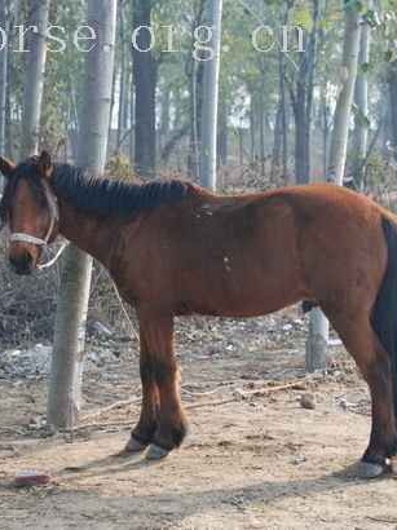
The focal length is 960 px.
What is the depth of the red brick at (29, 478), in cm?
557.8
